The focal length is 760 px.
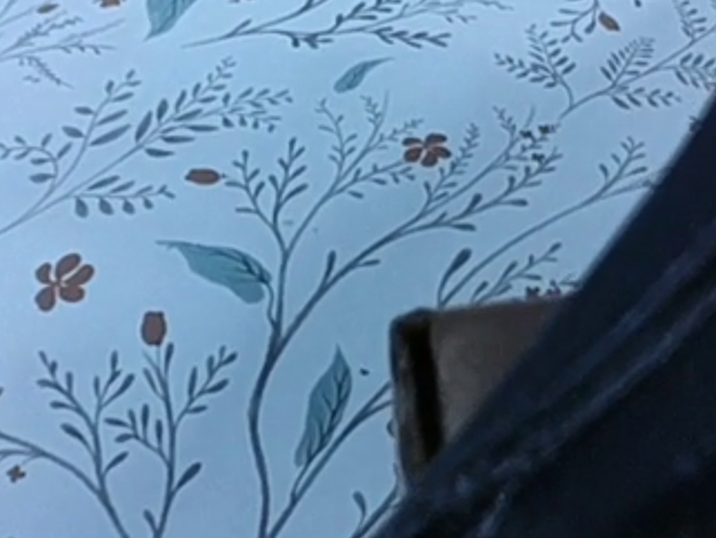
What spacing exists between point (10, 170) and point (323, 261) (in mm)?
98

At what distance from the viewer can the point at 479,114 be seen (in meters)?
0.221

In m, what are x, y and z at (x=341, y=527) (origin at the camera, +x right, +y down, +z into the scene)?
(-0.004, 0.051, 0.144)

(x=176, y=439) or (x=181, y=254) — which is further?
(x=181, y=254)

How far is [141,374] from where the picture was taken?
0.165 meters

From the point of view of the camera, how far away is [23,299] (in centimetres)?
17.7

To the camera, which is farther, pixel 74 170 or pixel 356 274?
pixel 74 170

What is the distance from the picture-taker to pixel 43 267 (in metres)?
0.183

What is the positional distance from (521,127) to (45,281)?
140 millimetres

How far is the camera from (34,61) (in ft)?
0.775

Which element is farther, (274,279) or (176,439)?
(274,279)

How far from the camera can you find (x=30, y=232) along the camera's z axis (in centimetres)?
19.0

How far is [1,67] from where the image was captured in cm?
23.4

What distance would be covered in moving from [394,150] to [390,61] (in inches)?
1.67

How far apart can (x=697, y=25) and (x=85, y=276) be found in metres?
0.233

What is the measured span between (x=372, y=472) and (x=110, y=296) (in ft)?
0.250

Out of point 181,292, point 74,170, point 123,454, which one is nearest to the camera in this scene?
point 123,454

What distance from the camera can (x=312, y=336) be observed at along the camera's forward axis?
17.3 cm

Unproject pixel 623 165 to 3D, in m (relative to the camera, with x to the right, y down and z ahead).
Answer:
(0.077, -0.030, 0.210)

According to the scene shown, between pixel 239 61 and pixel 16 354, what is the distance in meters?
0.118

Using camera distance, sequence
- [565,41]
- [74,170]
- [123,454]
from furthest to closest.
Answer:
[565,41] > [74,170] > [123,454]

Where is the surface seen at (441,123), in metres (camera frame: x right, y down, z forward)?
(0.024, -0.043, 0.218)

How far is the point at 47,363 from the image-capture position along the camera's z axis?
166mm
